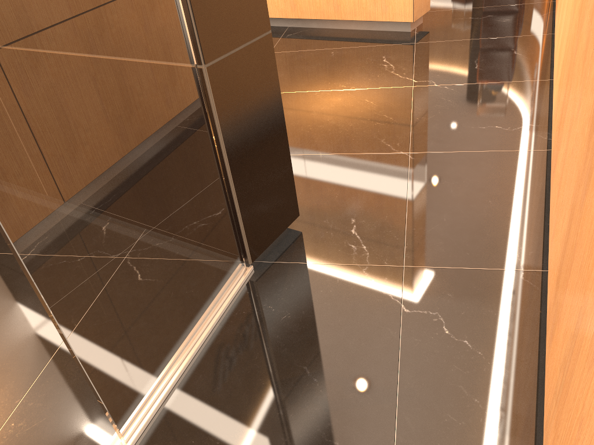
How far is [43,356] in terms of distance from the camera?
6.66 feet

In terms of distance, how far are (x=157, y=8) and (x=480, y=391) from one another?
155 cm

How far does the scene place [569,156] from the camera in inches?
66.8

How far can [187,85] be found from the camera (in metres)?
1.71

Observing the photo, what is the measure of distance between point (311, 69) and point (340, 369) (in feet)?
10.2

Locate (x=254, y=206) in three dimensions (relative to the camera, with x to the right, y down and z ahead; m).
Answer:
(-0.18, -0.07, 2.17)

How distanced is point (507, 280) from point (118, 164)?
1514 mm

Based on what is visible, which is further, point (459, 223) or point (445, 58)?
point (445, 58)

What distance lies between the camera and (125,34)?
142 centimetres

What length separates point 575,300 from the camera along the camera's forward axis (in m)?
1.15

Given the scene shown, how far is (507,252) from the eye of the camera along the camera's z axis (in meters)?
2.17

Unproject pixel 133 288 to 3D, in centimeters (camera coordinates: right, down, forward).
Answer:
(-50, 20, 158)

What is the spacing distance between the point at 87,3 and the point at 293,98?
2.66m

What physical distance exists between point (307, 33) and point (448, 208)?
3340mm

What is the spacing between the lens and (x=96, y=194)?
1.39 meters

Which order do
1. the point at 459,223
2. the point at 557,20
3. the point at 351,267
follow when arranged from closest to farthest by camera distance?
the point at 351,267
the point at 459,223
the point at 557,20

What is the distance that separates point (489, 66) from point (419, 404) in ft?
9.96

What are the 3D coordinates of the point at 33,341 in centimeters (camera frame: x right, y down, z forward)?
(-108, 49, 210)

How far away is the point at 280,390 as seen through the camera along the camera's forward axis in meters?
1.76

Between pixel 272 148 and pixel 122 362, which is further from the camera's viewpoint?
pixel 272 148

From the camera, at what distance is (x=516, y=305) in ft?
6.33

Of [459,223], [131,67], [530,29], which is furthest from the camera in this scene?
[530,29]

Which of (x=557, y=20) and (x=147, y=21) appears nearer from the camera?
(x=147, y=21)
